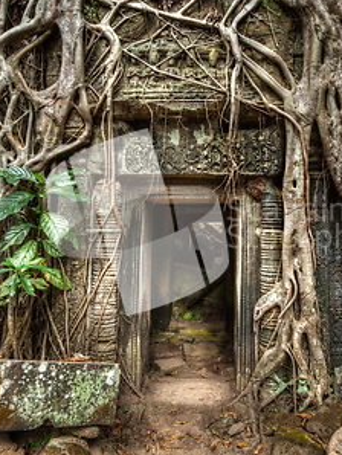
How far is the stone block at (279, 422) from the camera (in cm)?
235.4
